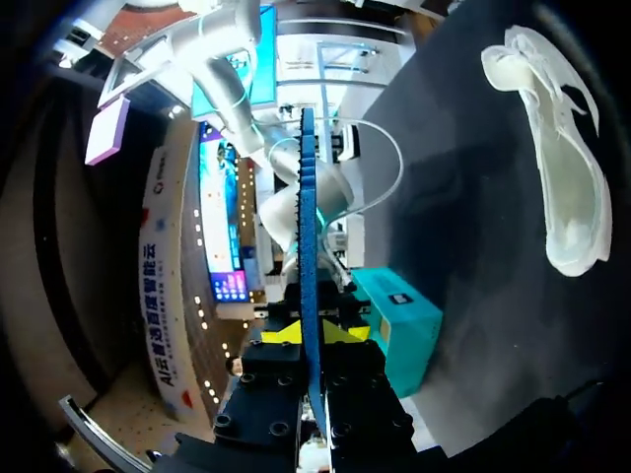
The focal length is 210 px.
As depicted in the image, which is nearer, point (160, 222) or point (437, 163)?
point (437, 163)

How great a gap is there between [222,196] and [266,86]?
565.4 centimetres

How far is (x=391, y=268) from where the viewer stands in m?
0.697

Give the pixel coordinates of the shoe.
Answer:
(551, 149)

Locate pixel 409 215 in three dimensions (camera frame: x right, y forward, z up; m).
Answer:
(0.275, 0.554, 0.075)

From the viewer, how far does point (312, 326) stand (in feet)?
0.259

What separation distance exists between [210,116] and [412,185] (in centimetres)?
150.3

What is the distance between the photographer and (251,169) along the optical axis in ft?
20.439

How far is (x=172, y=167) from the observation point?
445.9cm

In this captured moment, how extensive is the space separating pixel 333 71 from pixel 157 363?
28.738 ft

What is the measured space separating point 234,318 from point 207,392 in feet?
10.379

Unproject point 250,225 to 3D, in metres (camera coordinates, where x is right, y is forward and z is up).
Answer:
(-2.062, 6.621, 0.528)

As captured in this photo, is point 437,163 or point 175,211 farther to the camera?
point 175,211

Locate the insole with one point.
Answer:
[307,256]

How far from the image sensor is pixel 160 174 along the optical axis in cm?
440.9

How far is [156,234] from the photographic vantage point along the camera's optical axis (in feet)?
15.011

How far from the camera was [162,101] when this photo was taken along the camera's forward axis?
2.988 metres

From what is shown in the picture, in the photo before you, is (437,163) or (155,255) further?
(155,255)

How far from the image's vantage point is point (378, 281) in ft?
2.020
